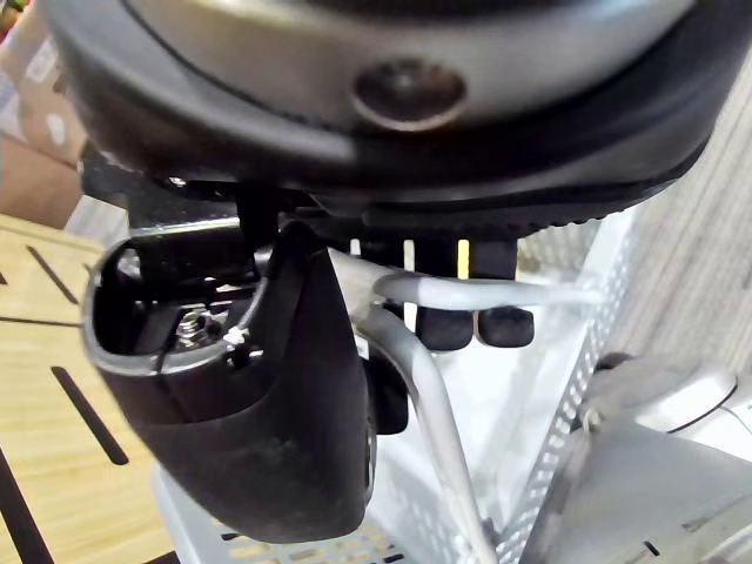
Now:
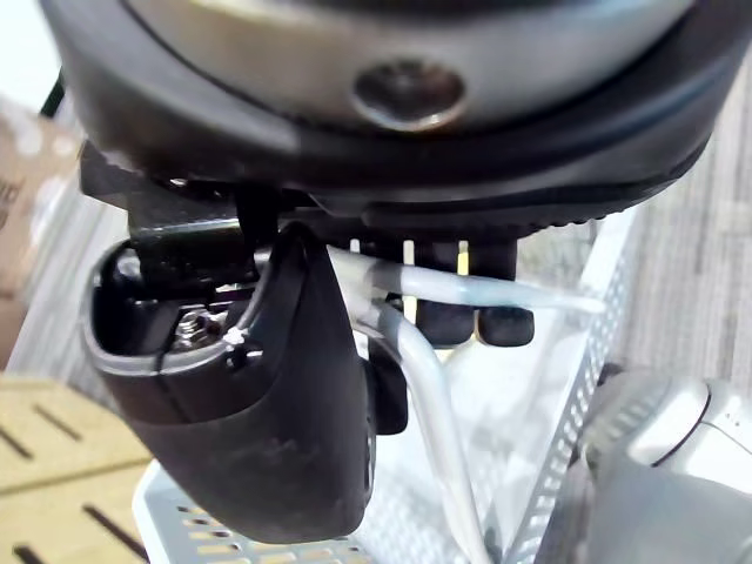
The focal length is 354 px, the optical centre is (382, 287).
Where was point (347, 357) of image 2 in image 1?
on the gripper
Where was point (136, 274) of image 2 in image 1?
on the gripper
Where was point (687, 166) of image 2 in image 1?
on the gripper
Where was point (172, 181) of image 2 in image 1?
on the gripper
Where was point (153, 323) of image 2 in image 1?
on the gripper
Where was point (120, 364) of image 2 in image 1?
on the gripper
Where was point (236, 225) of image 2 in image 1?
on the gripper
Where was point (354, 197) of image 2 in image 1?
on the gripper
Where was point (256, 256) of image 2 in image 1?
on the gripper
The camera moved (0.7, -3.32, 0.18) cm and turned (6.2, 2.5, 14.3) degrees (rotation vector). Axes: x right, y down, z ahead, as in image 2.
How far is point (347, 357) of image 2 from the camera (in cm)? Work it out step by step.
Match in image 1: it moves with the camera, so can't triangulate
Depth by eye ≈ 7.1 cm
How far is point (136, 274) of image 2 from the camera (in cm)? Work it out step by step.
Match in image 1: it moves with the camera, so can't triangulate
Depth by eye ≈ 5.7 cm
